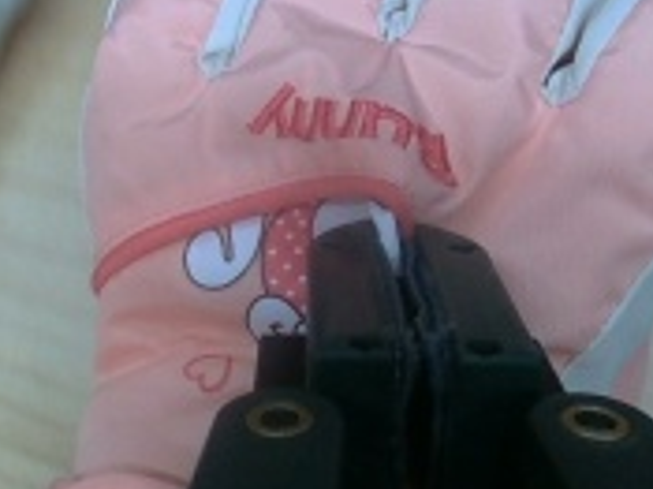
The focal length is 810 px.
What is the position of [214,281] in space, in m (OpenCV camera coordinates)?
(-0.016, 0.005, 0.117)

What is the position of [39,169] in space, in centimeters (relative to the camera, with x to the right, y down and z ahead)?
(-6.6, -1.7, 18.5)

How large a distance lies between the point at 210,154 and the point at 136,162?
0.040ft

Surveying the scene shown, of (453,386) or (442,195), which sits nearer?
(453,386)

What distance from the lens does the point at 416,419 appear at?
8.5 cm

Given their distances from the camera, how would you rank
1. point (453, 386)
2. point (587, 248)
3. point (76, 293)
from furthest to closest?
point (76, 293) > point (587, 248) > point (453, 386)

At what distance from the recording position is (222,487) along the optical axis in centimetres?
6.2

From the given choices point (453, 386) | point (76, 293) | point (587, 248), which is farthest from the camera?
point (76, 293)

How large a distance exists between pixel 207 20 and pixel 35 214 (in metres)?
0.07

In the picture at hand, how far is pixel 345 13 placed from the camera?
135 mm

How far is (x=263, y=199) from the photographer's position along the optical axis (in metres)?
0.12

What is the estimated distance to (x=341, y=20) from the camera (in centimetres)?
13.5

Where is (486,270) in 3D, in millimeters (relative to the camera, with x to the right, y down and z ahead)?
(19, 3, 95)

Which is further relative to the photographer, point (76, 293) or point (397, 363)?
point (76, 293)

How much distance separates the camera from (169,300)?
118mm

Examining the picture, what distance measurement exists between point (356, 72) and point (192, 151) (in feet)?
0.10

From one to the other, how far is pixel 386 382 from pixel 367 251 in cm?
2.7

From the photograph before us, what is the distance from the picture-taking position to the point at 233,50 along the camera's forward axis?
13.4 cm

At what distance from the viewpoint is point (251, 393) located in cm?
7.6

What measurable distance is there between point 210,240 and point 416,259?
33 mm

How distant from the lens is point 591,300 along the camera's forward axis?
11.7 centimetres

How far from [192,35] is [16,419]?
0.08 meters
